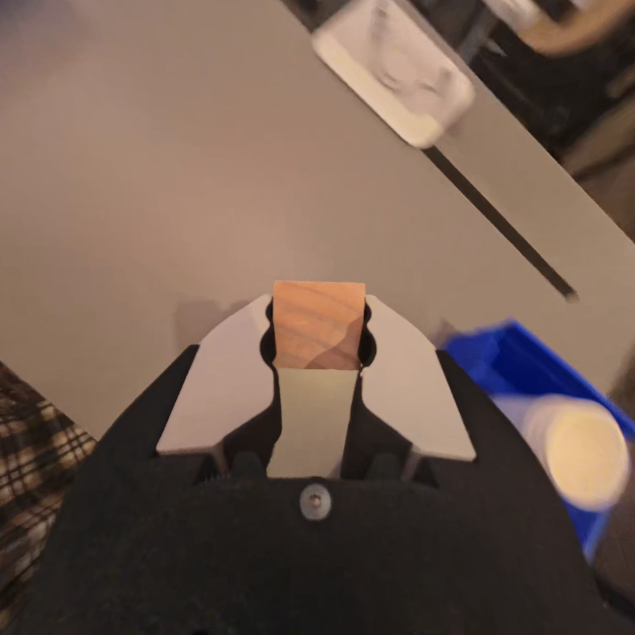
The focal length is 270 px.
Am I right that the spot at <207, 137> is closer to the camera than the spot at <399, 317>, or not? Nope.
Checking: how far is the spot at <314, 84> from the spot at <399, 317>? roughly 44.0cm
The spot at <38, 216> is how far from the camera? Maybe 30.9cm.
Give me the range from the camera to the spot at <570, 304>. I'd estimate 43.0cm.
Depth estimate for the wooden cube at <317, 324>, please. Close to 11.3cm.
How far apart are the wooden cube at <317, 324> and the spot at <398, 263> in real space, point to point? approx 30.7cm
How far is it from the spot at <99, 28> over to the spot at <207, 137>? Estimated: 18.8cm.
Depth to the spot at <314, 84>, please. The spot at <314, 84> sits about 38.7cm away.
